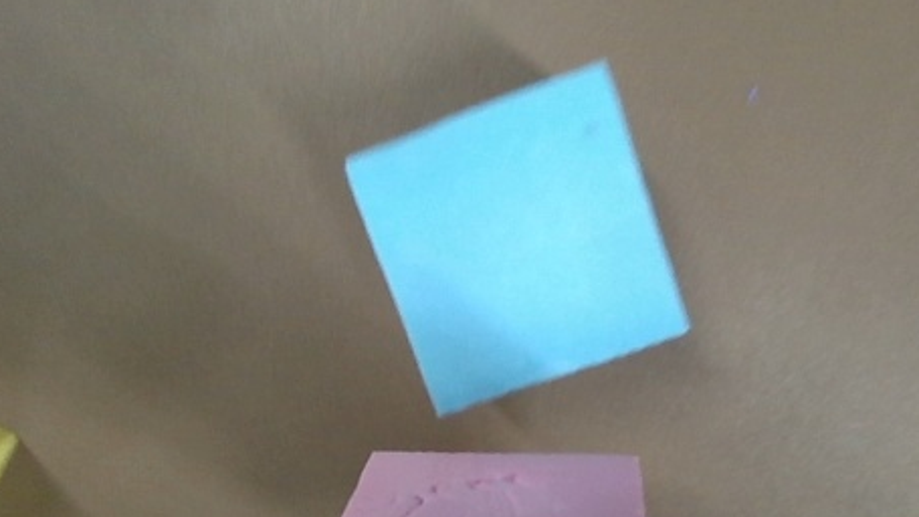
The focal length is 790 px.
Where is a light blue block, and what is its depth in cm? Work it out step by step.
Pixel: (509, 221)
Edge pixels: (473, 108), (566, 373)
Size in pixels = sqrt((566 - 473)^2 + (373 - 108)^2) = 281 px
True size: about 6.0 cm
Distance = focal length * true size / size in pixels = 790 * 6.0 / 281 = 16.9 cm
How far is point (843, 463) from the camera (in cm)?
24.5
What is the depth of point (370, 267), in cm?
22.7
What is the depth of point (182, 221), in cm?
22.2
